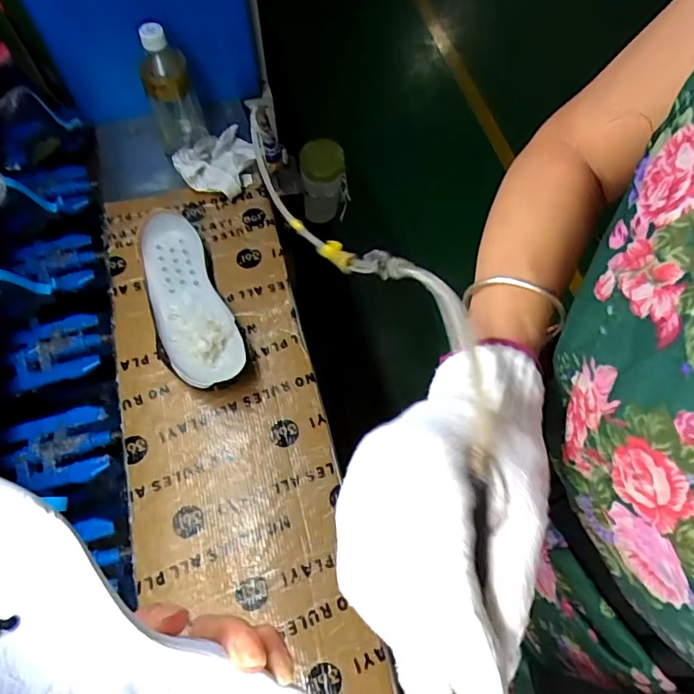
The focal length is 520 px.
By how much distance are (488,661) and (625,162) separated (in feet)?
0.956

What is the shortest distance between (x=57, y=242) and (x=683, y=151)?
0.762 m

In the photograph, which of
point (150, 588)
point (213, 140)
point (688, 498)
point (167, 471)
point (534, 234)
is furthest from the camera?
point (213, 140)

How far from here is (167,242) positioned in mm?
676

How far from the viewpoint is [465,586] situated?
0.186m

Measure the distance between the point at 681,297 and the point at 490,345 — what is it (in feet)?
0.310

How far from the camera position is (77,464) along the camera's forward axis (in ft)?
2.027

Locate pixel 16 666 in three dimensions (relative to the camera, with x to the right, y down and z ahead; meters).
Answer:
(-0.098, 0.095, 0.154)

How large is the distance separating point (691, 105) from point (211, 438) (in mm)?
534

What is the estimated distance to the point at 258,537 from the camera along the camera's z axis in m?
0.556

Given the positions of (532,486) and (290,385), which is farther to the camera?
(290,385)

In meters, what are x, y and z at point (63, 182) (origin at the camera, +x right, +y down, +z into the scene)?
(-0.426, -0.247, 0.784)

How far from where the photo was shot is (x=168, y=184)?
0.758m

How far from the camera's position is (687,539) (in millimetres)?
197

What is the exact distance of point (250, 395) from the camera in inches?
24.63

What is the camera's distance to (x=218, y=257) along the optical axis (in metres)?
0.699

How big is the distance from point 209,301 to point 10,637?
51.9cm

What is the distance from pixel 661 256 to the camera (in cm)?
20.0

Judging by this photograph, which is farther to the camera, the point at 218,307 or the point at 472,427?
the point at 218,307

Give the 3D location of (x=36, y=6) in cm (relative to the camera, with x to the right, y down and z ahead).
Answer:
(-37.4, -41.0, 62.8)

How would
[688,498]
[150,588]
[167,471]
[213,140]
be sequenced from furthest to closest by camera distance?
[213,140] > [167,471] > [150,588] > [688,498]

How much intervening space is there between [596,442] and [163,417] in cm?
49.7

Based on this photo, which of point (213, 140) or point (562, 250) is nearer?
point (562, 250)
